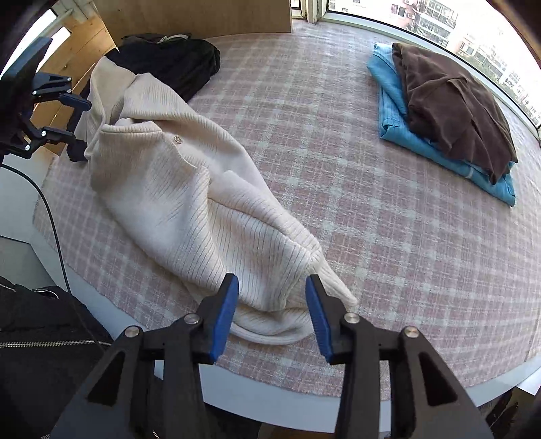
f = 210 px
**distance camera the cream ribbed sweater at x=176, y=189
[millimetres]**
190mm.

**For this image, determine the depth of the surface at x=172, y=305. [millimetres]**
209mm.

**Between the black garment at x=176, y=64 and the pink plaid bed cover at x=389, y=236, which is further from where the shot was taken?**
The black garment.

